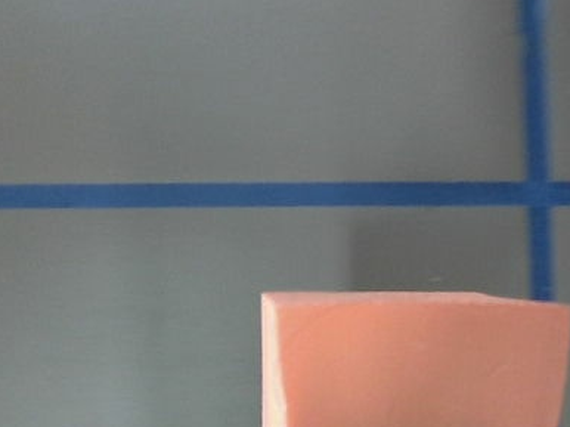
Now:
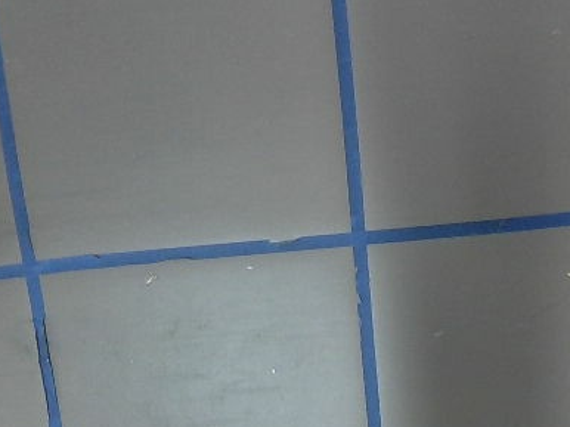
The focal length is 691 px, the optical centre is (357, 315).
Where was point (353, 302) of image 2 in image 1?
out of view
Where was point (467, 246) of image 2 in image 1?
out of view
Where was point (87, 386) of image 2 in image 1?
out of view
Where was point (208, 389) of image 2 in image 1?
out of view
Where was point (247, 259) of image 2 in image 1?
out of view
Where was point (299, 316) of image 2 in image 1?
out of view
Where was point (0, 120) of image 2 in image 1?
out of view
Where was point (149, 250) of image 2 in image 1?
out of view
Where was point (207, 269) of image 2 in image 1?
out of view
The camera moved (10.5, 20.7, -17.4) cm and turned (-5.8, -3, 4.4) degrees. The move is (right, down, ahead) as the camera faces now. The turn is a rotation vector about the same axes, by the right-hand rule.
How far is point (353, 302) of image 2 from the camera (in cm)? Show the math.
In image 1: out of view, so can't triangulate
Depth by eye: about 50.0 cm
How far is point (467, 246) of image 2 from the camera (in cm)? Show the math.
In image 1: out of view, so can't triangulate
Depth by eye: about 48.9 cm
